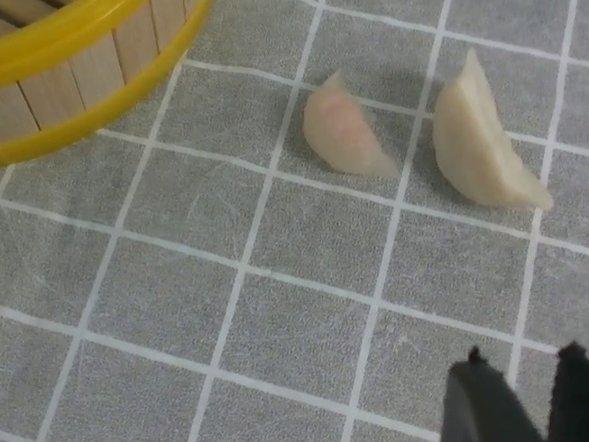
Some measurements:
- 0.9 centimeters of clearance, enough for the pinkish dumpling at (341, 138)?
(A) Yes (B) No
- (B) No
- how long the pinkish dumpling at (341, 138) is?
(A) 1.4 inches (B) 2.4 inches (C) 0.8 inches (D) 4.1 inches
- (A) 1.4 inches
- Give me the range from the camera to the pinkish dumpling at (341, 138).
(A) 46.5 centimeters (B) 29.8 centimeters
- (B) 29.8 centimeters
